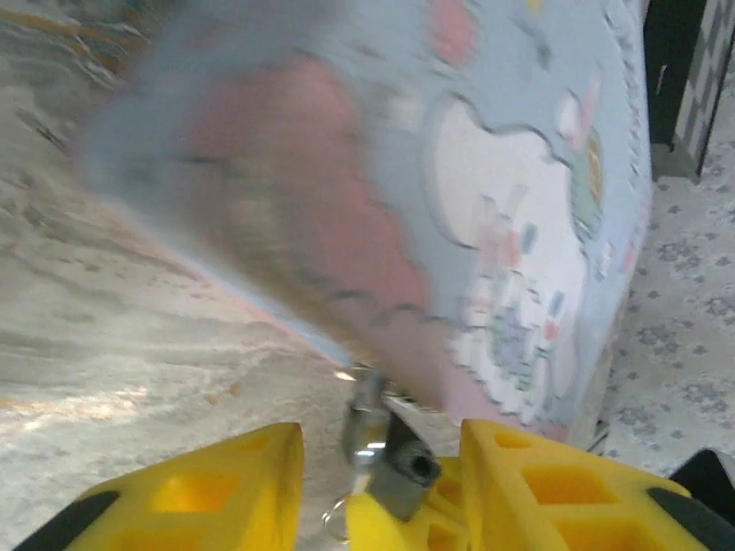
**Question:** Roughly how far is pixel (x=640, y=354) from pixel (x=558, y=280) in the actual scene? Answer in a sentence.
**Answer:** A straight line from pixel (x=640, y=354) to pixel (x=558, y=280) would be 58.7 cm long.

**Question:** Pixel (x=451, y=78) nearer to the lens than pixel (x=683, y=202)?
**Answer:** yes

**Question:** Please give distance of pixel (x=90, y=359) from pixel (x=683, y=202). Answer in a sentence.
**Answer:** The distance of pixel (x=90, y=359) from pixel (x=683, y=202) is about 68.2 cm.

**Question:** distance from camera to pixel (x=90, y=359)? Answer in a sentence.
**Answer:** Measured from the camera, pixel (x=90, y=359) is 11.0 cm away.

